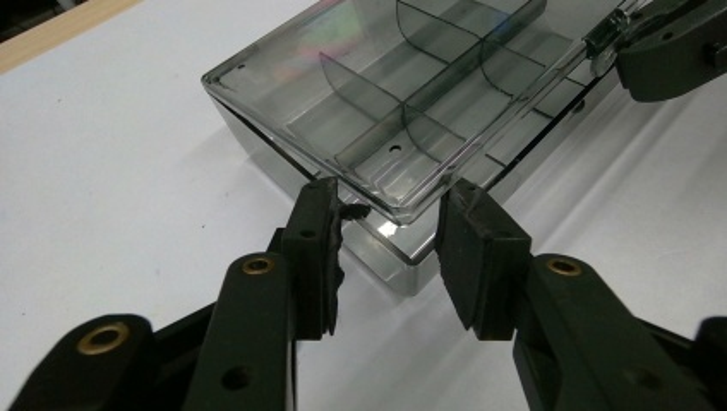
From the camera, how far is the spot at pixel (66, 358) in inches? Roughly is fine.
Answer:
It's roughly 2 in from the lens.
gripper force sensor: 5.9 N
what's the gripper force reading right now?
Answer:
5.9 N
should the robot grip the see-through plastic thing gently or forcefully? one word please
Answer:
gently
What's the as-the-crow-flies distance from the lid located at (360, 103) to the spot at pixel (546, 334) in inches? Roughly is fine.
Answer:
About 6 in, straight-line.
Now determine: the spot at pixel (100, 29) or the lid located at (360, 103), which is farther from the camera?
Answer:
The spot at pixel (100, 29) is the farther one.
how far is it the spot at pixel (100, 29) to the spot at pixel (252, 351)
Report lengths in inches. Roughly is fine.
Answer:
13 in
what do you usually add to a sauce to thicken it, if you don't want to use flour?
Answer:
a cornstarch slurry
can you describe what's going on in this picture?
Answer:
a clear, greyish plastic box with dividers sits on a white surface, with its corner pointing toward the camera. two dark gripper fingers reach in from the bottom, one on either side of that corner. another dark gripper part is at the box's edge in the upper right.
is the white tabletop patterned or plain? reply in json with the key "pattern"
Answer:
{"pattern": "plain"}
